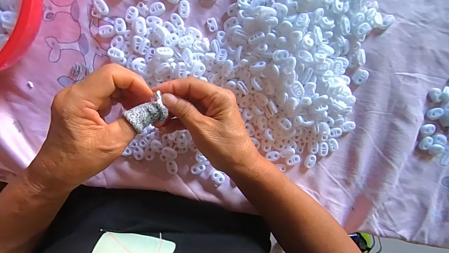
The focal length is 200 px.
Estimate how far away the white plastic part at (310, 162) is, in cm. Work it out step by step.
Edges: (310, 154), (310, 168)
Physical span ~ 2.1 cm
Apparent span = 168 - 154 = 14 px
Depth = focal length * physical span / apparent span = 200 * 2.1 / 14 = 30.0 cm
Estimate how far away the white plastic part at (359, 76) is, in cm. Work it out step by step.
Edges: (365, 70), (355, 83)
Physical span ~ 2.6 cm
Apparent span = sqrt((365 - 355)**2 + (83 - 70)**2) = 16 px
Depth = focal length * physical span / apparent span = 200 * 2.6 / 16 = 32.5 cm
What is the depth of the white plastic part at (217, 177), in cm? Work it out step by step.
Edges: (212, 172), (223, 182)
Physical span ~ 2.2 cm
Apparent span = sqrt((223 - 212)**2 + (182 - 172)**2) = 15 px
Depth = focal length * physical span / apparent span = 200 * 2.2 / 15 = 29.3 cm
